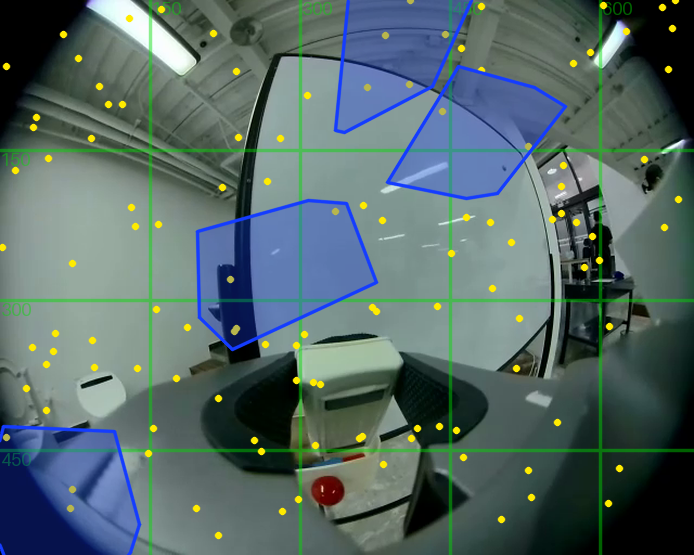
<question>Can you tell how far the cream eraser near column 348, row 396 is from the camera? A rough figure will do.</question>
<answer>In this image, the depth of the cream eraser near column 348, row 396 is roughly 75 mm.</answer>
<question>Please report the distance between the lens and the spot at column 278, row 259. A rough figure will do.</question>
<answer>Along the camera's viewing axis, the spot at column 278, row 259 is 198 mm out.</answer>
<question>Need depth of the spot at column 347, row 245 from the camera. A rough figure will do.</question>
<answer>Seen from the camera, the spot at column 347, row 245 lies at a depth of 221 mm.</answer>
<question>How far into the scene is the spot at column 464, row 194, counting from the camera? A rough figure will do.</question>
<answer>The spot at column 464, row 194 lies at roughly 248 mm from the camera.</answer>
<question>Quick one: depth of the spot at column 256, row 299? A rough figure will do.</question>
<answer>The spot at column 256, row 299 appears at a camera distance of 189 mm.</answer>
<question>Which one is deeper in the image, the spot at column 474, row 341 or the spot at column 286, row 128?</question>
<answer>In this photo, of the spot at column 286, row 128 and the spot at column 474, row 341, the more distant one is the spot at column 474, row 341.</answer>
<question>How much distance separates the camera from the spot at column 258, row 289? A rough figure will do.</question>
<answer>The spot at column 258, row 289 is at a depth of 190 mm.</answer>
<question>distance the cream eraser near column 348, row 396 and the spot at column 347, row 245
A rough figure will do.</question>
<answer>The cream eraser near column 348, row 396 and the spot at column 347, row 245 sit about 180 mm from each other.</answer>
